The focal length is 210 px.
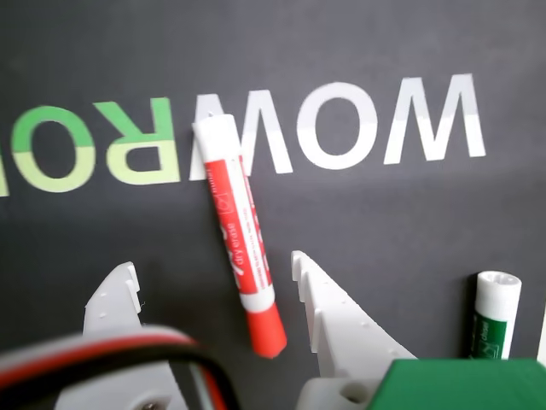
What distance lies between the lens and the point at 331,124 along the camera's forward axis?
0.359 ft

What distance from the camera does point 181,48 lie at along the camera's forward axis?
10.2 cm

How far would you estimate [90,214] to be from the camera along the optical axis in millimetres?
112

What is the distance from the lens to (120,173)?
0.110 meters

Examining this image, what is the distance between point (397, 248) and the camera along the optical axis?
120 millimetres

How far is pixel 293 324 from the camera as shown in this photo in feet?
0.409

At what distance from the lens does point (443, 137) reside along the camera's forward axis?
0.366 feet

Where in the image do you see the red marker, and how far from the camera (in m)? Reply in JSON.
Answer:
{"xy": [238, 231], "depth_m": 0.102}

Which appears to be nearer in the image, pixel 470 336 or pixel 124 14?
pixel 124 14

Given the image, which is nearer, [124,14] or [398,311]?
[124,14]

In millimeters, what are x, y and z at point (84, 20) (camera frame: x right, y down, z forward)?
(-88, -89, 99)

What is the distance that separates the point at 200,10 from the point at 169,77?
34 mm

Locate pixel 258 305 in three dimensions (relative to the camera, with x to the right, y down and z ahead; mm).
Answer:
(-4, 51, 107)

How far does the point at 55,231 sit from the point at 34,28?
0.102 meters

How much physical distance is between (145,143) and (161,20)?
0.059 m

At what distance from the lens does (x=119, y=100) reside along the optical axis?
0.105m

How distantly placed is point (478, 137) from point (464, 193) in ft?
0.100
